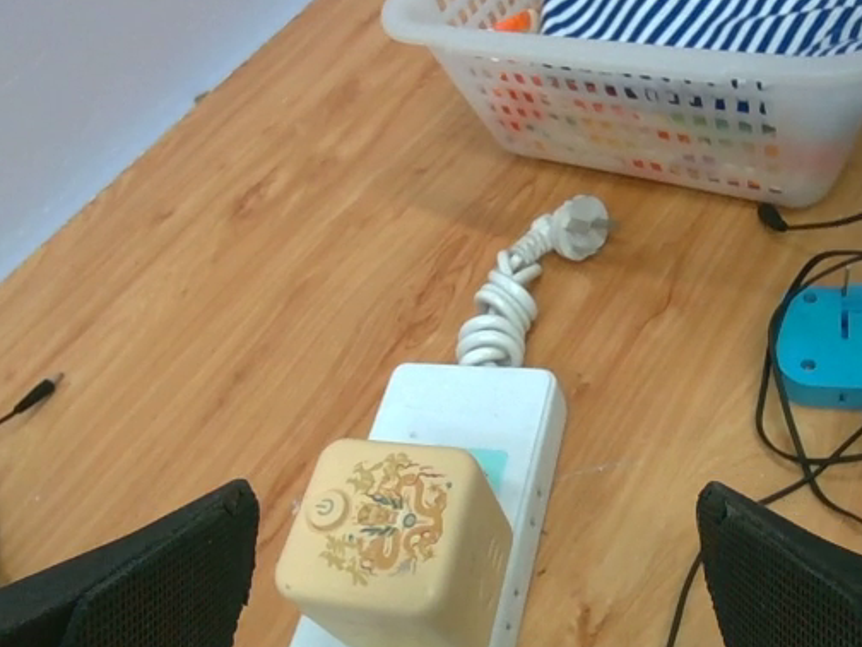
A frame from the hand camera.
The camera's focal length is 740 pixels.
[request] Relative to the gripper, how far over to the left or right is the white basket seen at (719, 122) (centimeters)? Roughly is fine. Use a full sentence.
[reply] Laterally, the white basket seen at (719, 122) lies away from the gripper tips by 10 centimeters right.
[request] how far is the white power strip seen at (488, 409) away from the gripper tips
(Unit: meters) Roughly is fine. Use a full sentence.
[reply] From the end effector fingertips to the white power strip seen at (488, 409) it is 0.16 meters.
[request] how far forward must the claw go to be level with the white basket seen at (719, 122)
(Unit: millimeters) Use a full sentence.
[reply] In the gripper's forward direction, the gap from the tips to the white basket seen at (719, 122) measures 224 millimeters.
